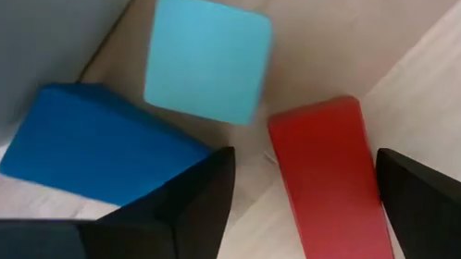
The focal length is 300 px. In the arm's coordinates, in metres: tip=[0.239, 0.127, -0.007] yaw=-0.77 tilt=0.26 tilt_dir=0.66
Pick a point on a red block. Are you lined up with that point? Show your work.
Red block: pixel (329, 182)
Where the gripper would land: (303, 164)
Error right in the image ≈ 0.007 m
Error up in the image ≈ -0.004 m
Image right, in the arm's axes = (cos(yaw), sin(yaw)) = (cos(-0.77), sin(-0.77)) = (0.718, -0.696)
Image up, in the arm's axes = (-sin(yaw), cos(yaw)) = (0.696, 0.718)
Move = error right × image right + error up × image up = 0.007 × (0.718, -0.696) + (-0.004) × (0.696, 0.718) = (0.002, -0.008) m
Target = tip + move = (0.239, 0.127) + (0.002, -0.008) = (0.241, 0.119) m
Distance to move = √(0.002² + (-0.008)²) = 0.008 m
Lined up (within 0.02 m)? 0.008 < 0.02, so yes
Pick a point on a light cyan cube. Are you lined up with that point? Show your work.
Light cyan cube: pixel (208, 55)
Where the gripper would land: (303, 164)
Error right in the image ≈ -0.028 m
Error up in the image ≈ 0.037 m
Image right, in the arm's axes = (cos(yaw), sin(yaw)) = (cos(-0.77), sin(-0.77)) = (0.718, -0.696)
Image up, in the arm's axes = (-sin(yaw), cos(yaw)) = (0.696, 0.718)
Move = error right × image right + error up × image up = -0.028 × (0.718, -0.696) + 0.037 × (0.696, 0.718) = (0.006, 0.046) m
Target = tip + move = (0.239, 0.127) + (0.006, 0.046) = (0.245, 0.173) m
Distance to move = √(0.006² + 0.046²) = 0.046 m
Lined up (within 0.02 m)? 0.046 ≥ 0.02, so no
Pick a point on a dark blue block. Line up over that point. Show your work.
Dark blue block: pixel (93, 144)
Where the gripper would land: (303, 164)
Error right in the image ≈ -0.068 m
Error up in the image ≈ 0.010 m
Image right, in the arm's axes = (cos(yaw), sin(yaw)) = (cos(-0.77), sin(-0.77)) = (0.718, -0.696)
Image up, in the arm's axes = (-sin(yaw), cos(yaw)) = (0.696, 0.718)
Move = error right × image right + error up × image up = -0.068 × (0.718, -0.696) + 0.010 × (0.696, 0.718) = (-0.042, 0.055) m
Target = tip + move = (0.239, 0.127) + (-0.042, 0.055) = (0.197, 0.182) m
Distance to move = √((-0.042)² + 0.055²) = 0.069 m
Already lined up (within 0.02 m)? 0.069 ≥ 0.02, so no
